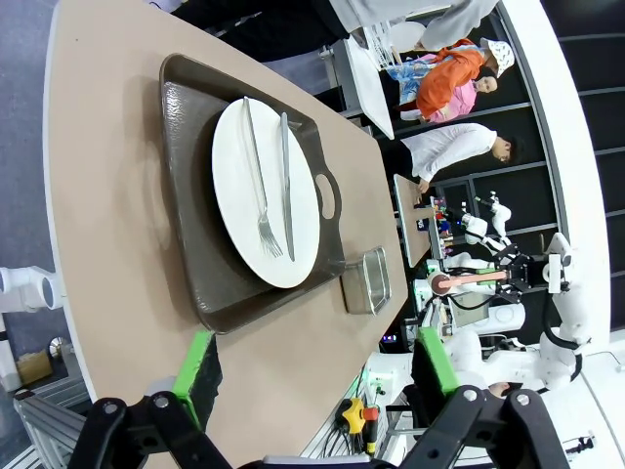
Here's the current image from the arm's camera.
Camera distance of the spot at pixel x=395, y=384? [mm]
roughly 1112 mm
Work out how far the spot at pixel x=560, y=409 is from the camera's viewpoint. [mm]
roughly 2761 mm
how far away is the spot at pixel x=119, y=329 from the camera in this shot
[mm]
roughly 248 mm
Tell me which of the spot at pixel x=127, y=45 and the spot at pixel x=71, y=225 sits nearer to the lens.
the spot at pixel x=71, y=225
